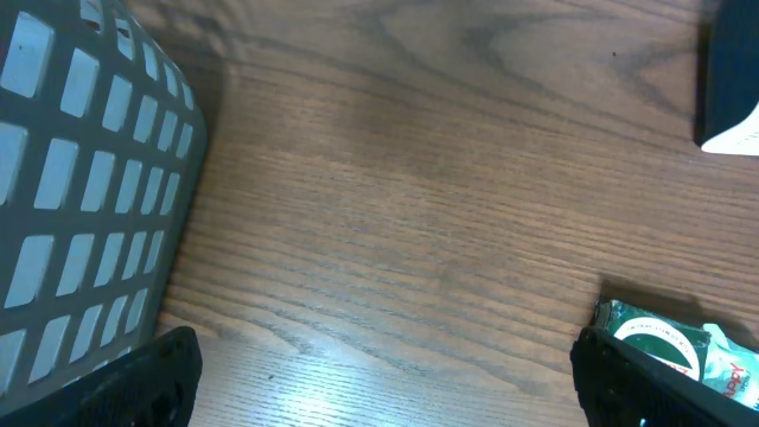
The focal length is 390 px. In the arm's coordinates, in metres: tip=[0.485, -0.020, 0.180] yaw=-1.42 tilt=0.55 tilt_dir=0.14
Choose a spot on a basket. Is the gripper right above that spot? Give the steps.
Basket: at (83, 178)
Where the gripper would land: (378, 284)
Offset right in the picture ≈ -0.121 m
Offset up in the picture ≈ 0.052 m
Picture right, in the arm's axes = (cos(yaw), sin(yaw)) = (cos(-1.42), sin(-1.42)) = (0.150, -0.989)
Picture up, in the arm's axes = (-sin(yaw), cos(yaw)) = (0.989, 0.150)
Move = offset right × picture right + offset up × picture up = -0.121 × (0.150, -0.989) + 0.052 × (0.989, 0.150) = (0.033, 0.127) m
New position = tip + move = (0.485, -0.020) + (0.033, 0.127) = (0.518, 0.107) m
Length of the move = √(0.033² + 0.127²) = 0.131 m
Lined up (within 0.02 m)? 0.131 ≥ 0.02, so no
